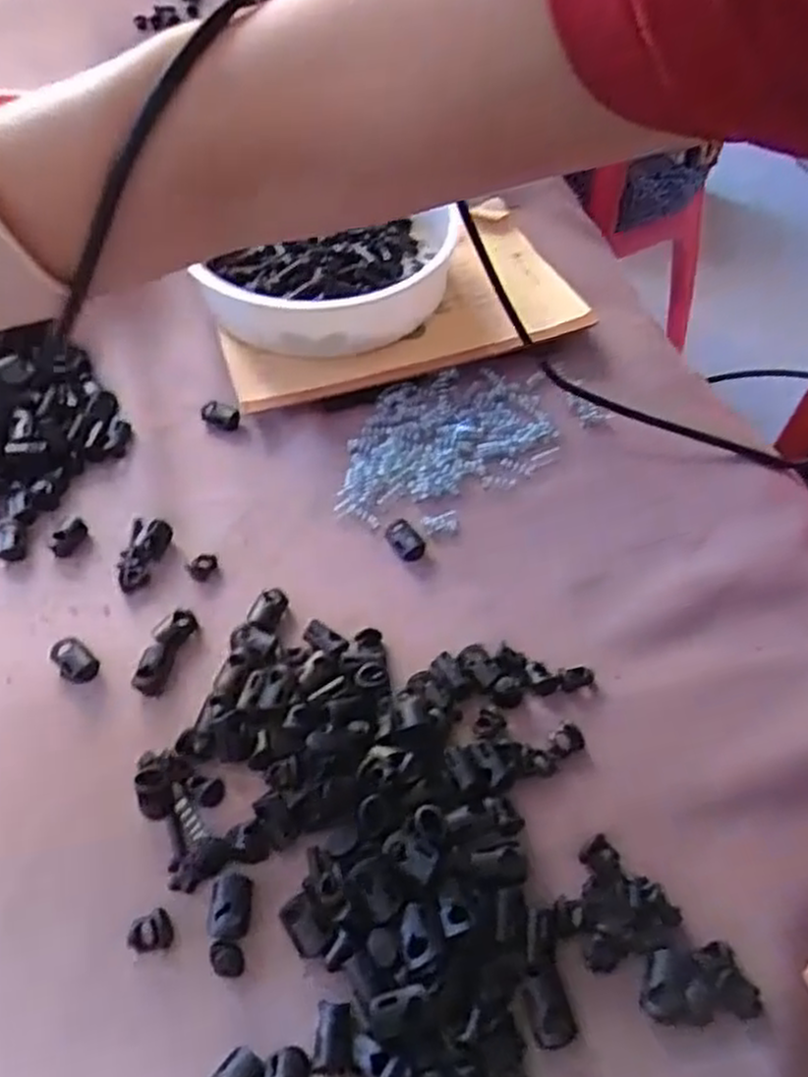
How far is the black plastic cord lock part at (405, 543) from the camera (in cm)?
37.3
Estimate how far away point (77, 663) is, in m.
0.333
